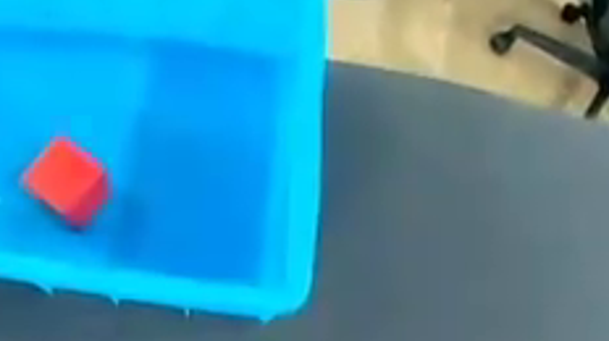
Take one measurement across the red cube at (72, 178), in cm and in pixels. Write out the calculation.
Actual size: about 3.1 cm
Edge pixels: (49, 208), (92, 154)
Apparent size = sqrt((92 - 49)^2 + (208 - 154)^2) = 69 px
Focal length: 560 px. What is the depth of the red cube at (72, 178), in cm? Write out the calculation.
Distance = focal length * actual size / apparent size = 560 * 3.1 / 69 = 25.2 cm
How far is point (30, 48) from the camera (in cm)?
29.5
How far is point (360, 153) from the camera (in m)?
0.30
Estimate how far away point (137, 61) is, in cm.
29.9
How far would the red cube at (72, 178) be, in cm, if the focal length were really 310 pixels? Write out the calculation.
Distance = focal length * actual size / apparent size = 310 * 3.1 / 69 = 13.9 cm
